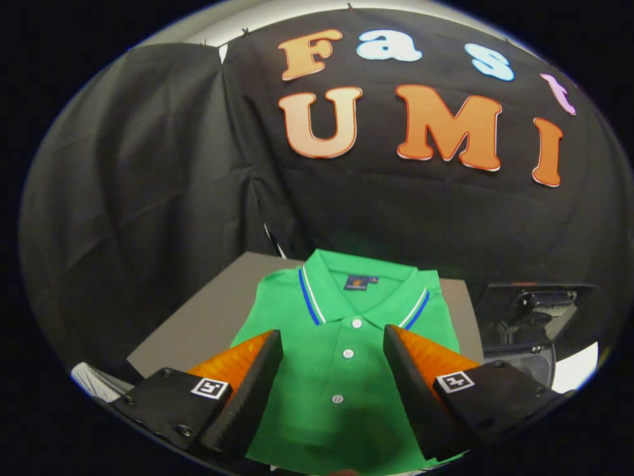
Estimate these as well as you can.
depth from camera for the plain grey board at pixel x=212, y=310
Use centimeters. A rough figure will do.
25
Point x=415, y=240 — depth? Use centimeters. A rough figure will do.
80
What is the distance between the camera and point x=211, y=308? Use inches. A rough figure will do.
10
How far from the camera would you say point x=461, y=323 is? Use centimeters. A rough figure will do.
21
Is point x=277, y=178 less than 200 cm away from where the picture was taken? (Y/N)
Y
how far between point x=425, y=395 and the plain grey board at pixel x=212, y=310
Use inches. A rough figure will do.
11
